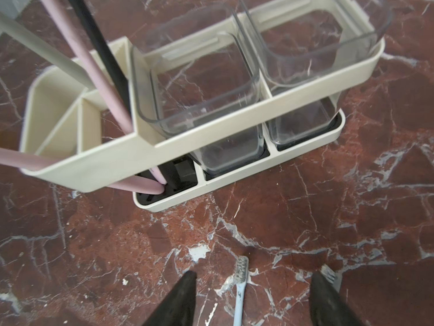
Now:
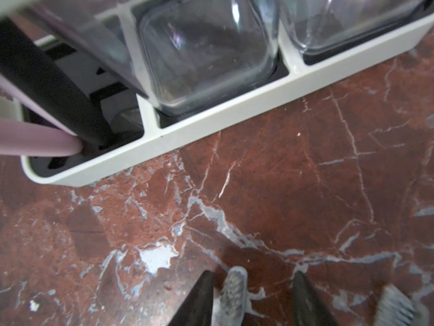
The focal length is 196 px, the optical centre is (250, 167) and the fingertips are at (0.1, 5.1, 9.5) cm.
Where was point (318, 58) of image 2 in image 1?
[284, 147]
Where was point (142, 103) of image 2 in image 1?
[197, 167]
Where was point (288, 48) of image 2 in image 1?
[269, 143]
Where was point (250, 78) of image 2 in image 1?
[251, 156]
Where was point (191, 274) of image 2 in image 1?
[217, 261]
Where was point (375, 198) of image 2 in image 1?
[317, 218]
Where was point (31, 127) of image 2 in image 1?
[140, 178]
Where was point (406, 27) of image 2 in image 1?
[325, 134]
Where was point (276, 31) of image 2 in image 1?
[261, 135]
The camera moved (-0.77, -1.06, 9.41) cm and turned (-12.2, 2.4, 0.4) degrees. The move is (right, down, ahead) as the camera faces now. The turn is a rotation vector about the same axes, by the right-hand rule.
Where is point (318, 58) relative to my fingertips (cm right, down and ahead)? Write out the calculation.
Same point in image 1: (284, 147)
Lens distortion: small, but non-square pixels can throw off triangulation
Depth by eye ≈ 9.5 cm
Right of the camera ≈ 3.3 cm
Down from the camera ≈ -5.0 cm
Offset = (right, down, depth) − fingertips = (3.3, -5.0, 9.5) − (0.1, 5.1, 9.5) = (3.2, -10.1, 0.0) cm
Would closing now pinch that exact spot? no
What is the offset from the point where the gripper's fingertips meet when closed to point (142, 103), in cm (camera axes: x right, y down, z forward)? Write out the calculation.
Same point in image 1: (197, 167)
Lens distortion: small
With the camera's turn undone = (197, 167) rotated by (12.2, -2.4, -0.4) degrees = (187, 125)
Disparity in x = 187 − 142 = 45 px
Pixels from centre = 187 − 250 = -63 px
Depth = (focal length × move right − pixels from centre × move ahead) ÷ disparity = (196 × (-0.77) − (-63) × 9.41) ÷ 45 = (-150.92 − (-592.83)) ÷ 45 = 441.91 ÷ 45 = 9.8 cm
Right of the camera ≈ -5.4 cm
Down from the camera ≈ -3.0 cm
Offset = (right, down, depth) − fingertips = (-5.4, -3.0, 9.8) − (0.1, 5.1, 9.5) = (-5.5, -8.1, 0.3) cm
Would closing now pinch that exact spot? no
